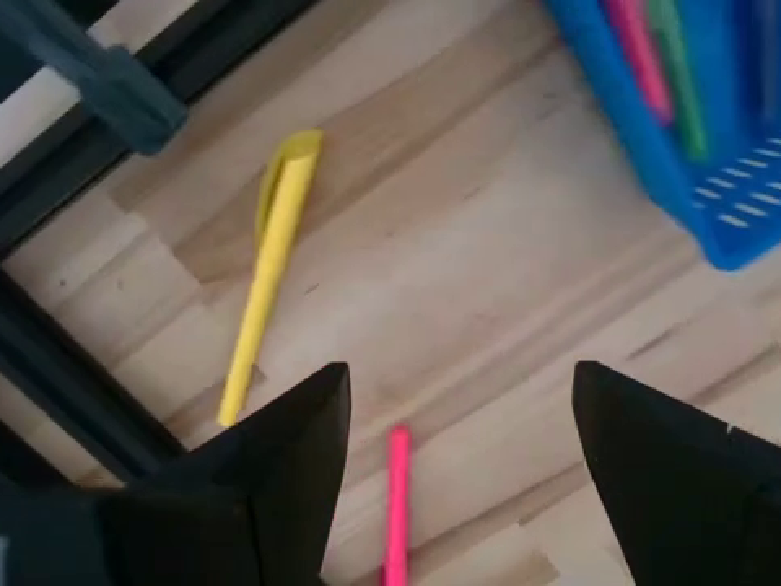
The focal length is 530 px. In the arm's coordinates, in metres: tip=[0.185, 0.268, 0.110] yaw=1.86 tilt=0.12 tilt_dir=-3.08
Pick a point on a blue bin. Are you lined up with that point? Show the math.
Blue bin: pixel (742, 114)
Where the gripper would land: (435, 276)
Gap right in the picture ≈ 0.128 m
Gap up in the picture ≈ 0.067 m
Picture right, in the arm's axes = (cos(yaw), sin(yaw)) = (cos(1.86), sin(1.86)) = (-0.285, 0.958)
Picture up, in the arm's axes = (-sin(yaw), cos(yaw)) = (-0.958, -0.285)
Move = gap right × picture right + gap up × picture up = 0.128 × (-0.285, 0.958) + 0.067 × (-0.958, -0.285) = (-0.101, 0.104) m
New position = tip + move = (0.185, 0.268) + (-0.101, 0.104) = (0.084, 0.372) m
Distance to move = √((-0.101)² + 0.104²) = 0.145 m
Lined up (within 0.02 m)? 0.145 ≥ 0.02, so no
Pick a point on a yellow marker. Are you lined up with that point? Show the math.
Yellow marker: pixel (269, 269)
Where the gripper would land: (435, 276)
Gap right in the picture ≈ -0.069 m
Gap up in the picture ≈ 0.005 m
Picture right, in the arm's axes = (cos(yaw), sin(yaw)) = (cos(1.86), sin(1.86)) = (-0.285, 0.958)
Picture up, in the arm's axes = (-sin(yaw), cos(yaw)) = (-0.958, -0.285)
Move = gap right × picture right + gap up × picture up = -0.069 × (-0.285, 0.958) + 0.005 × (-0.958, -0.285) = (0.015, -0.068) m
New position = tip + move = (0.185, 0.268) + (0.015, -0.068) = (0.200, 0.200) m
Distance to move = √(0.015² + (-0.068)²) = 0.070 m
Lined up (within 0.02 m)? 0.070 ≥ 0.02, so no
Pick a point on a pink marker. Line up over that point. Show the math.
Pink marker: pixel (396, 507)
Where the gripper would land: (435, 276)
Gap right in the picture ≈ -0.019 m
Gap up in the picture ≈ -0.116 m
Picture right, in the arm's axes = (cos(yaw), sin(yaw)) = (cos(1.86), sin(1.86)) = (-0.285, 0.958)
Picture up, in the arm's axes = (-sin(yaw), cos(yaw)) = (-0.958, -0.285)
Move = gap right × picture right + gap up × picture up = -0.019 × (-0.285, 0.958) + (-0.116) × (-0.958, -0.285) = (0.117, 0.015) m
New position = tip + move = (0.185, 0.268) + (0.117, 0.015) = (0.302, 0.283) m
Distance to move = √(0.117² + 0.015²) = 0.118 m
Lined up before moving (within 0.02 m)? 0.118 ≥ 0.02, so no
